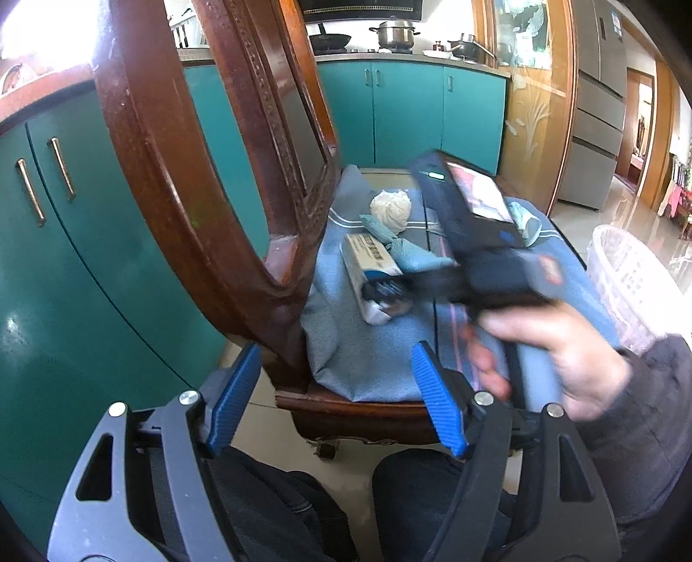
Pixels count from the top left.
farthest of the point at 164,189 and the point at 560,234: the point at 560,234
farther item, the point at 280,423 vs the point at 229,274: the point at 280,423
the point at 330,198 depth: 33.5 centimetres
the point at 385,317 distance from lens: 25.2 centimetres
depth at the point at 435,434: 23.0 centimetres
